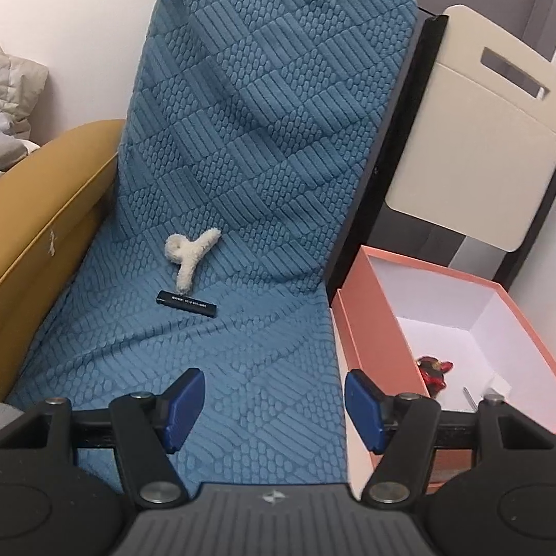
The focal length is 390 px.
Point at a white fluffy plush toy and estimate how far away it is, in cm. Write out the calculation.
Pixel: (186, 252)
Opposite edges: (165, 242), (199, 261)
Size in pixels = √((199 - 165)² + (261 - 242)²) = 39 px
Actual size ≈ 5.6 cm
Depth = focal length · actual size / size in pixels = 390 · 5.6 / 39 = 56.0 cm
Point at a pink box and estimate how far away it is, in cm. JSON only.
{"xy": [372, 306], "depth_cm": 49.0}
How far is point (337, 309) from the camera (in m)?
0.600
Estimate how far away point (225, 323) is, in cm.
50.9
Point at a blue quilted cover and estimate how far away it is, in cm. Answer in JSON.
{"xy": [269, 68], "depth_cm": 45.0}
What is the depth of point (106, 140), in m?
0.491
